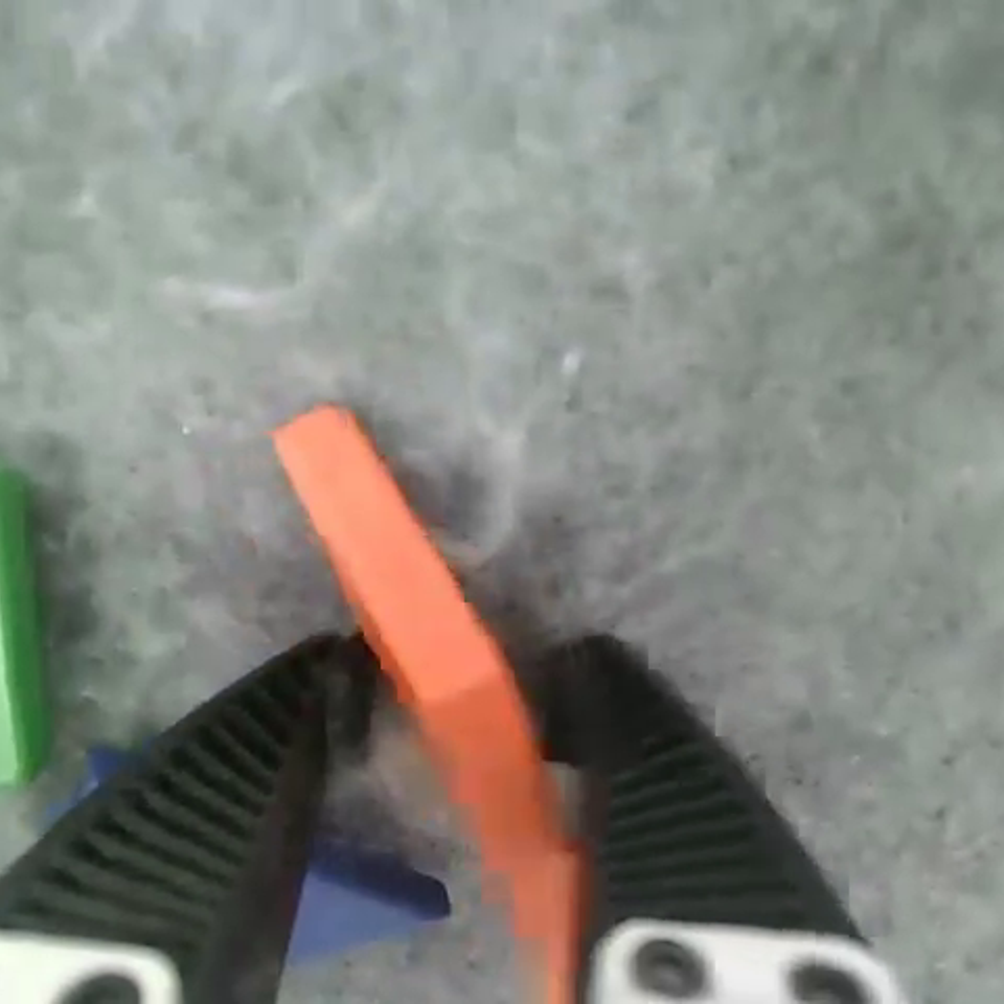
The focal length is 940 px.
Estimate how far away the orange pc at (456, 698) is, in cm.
11.1
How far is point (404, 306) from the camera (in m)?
0.108
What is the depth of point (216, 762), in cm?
9.8
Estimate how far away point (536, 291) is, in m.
0.109
